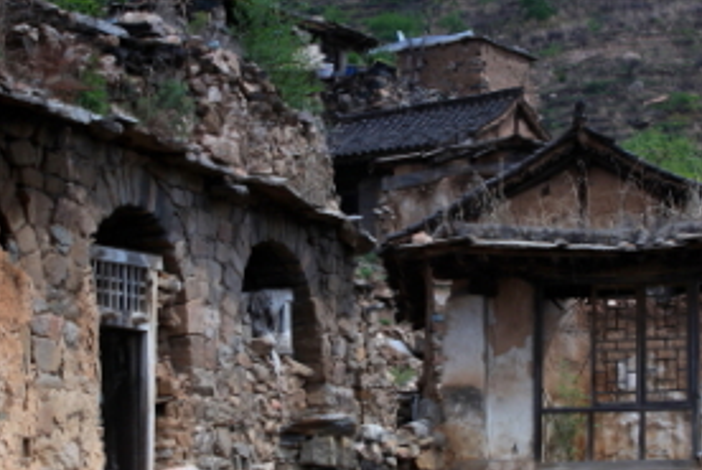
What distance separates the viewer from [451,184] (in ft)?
103

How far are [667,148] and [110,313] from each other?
96.3 feet

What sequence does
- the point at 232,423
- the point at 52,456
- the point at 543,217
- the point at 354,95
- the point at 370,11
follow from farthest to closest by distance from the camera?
the point at 370,11
the point at 354,95
the point at 543,217
the point at 232,423
the point at 52,456

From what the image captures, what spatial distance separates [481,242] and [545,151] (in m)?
9.43

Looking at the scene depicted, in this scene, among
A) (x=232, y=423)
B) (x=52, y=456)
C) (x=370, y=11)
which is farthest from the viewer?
(x=370, y=11)

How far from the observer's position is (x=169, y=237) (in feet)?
55.1

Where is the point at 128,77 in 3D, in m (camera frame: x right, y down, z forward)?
(-1.90, -1.35, 17.90)

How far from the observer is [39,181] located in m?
15.1

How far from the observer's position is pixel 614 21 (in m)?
58.7

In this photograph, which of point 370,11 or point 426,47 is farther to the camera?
point 370,11

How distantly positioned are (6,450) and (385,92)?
24.2 m

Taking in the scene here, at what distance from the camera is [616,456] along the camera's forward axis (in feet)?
67.8

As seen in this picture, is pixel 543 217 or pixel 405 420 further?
pixel 543 217

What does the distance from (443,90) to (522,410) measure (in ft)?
72.6

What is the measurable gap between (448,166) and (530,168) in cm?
535

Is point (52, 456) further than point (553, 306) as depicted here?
No

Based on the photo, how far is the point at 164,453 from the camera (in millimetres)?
16757

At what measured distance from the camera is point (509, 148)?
30964 mm

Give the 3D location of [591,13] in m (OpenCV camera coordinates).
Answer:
(6.84, -6.29, 59.57)

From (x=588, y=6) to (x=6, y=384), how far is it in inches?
1863

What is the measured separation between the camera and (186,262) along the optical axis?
17.0m

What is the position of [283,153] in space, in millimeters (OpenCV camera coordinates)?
(-633, -765, 19686)

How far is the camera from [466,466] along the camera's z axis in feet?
56.7
